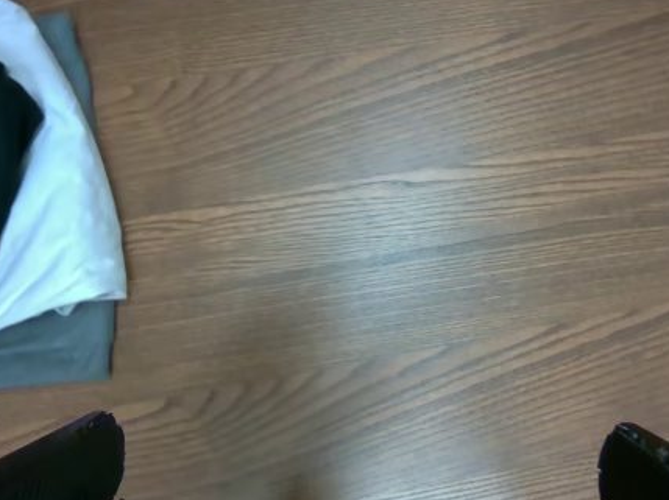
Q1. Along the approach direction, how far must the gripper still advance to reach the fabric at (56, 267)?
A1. 273 mm.

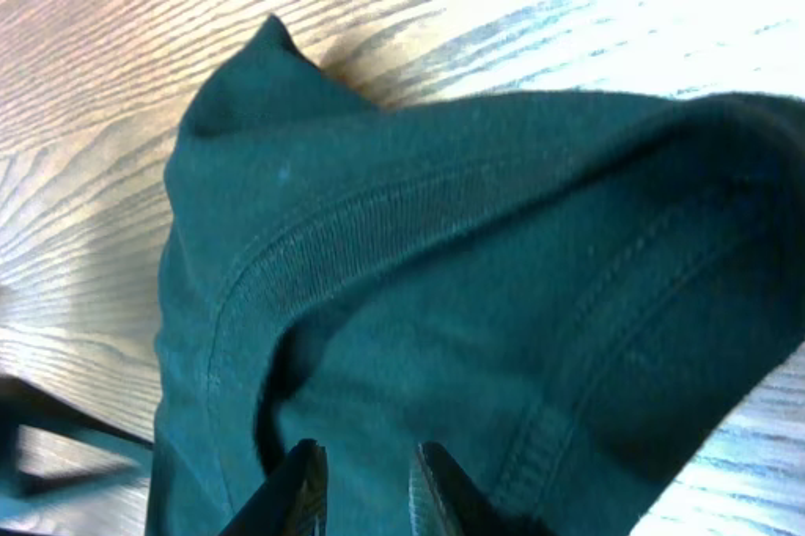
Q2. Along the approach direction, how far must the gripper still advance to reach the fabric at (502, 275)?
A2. 62 mm.

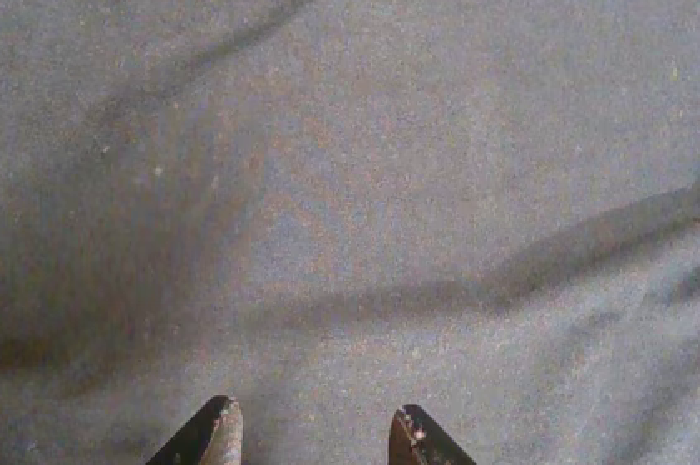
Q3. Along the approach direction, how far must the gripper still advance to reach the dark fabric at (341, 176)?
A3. 88 mm.

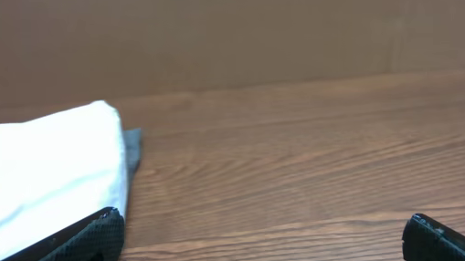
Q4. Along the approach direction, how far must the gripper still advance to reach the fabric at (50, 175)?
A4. 169 mm.

